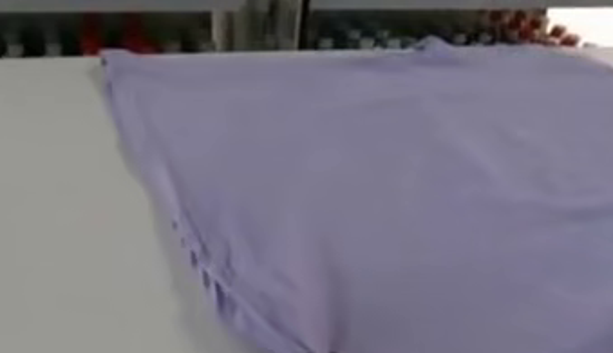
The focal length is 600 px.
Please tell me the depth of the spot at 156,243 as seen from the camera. about 32.2 cm
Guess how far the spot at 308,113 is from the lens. about 48.8 cm
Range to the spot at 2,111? about 43.0 cm
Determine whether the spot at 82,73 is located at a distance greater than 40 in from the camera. no
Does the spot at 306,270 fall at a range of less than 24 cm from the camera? no
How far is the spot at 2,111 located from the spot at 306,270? about 27.0 cm
